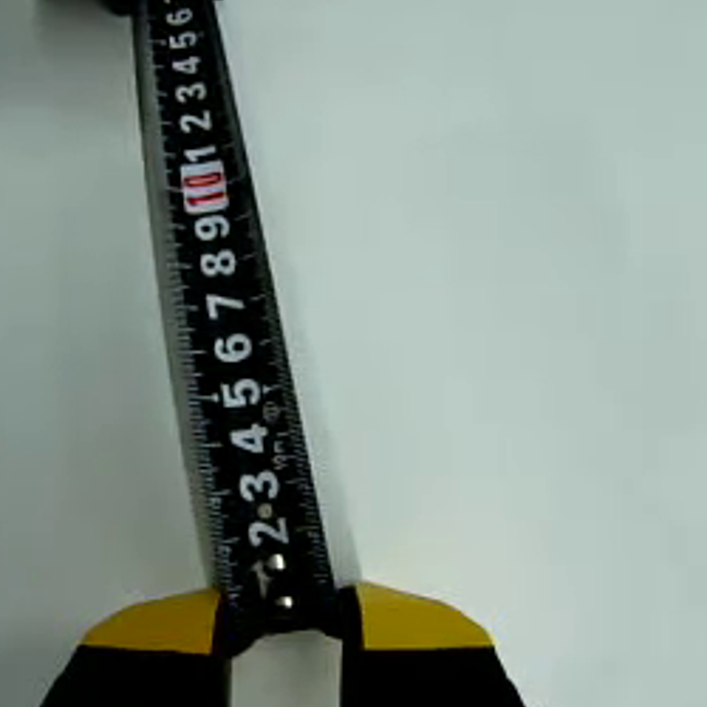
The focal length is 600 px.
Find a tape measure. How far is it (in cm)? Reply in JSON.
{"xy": [227, 346], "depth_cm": 12.1}
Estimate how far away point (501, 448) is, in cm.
13.6
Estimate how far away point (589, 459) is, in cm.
13.4
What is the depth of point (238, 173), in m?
0.13
